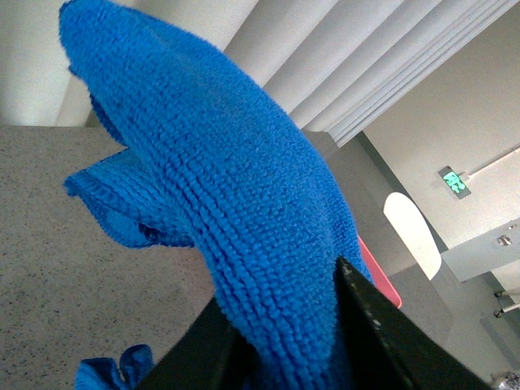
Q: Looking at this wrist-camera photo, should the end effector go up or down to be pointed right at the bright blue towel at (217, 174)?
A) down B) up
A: B
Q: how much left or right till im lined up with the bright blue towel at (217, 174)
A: left by 0.8 in
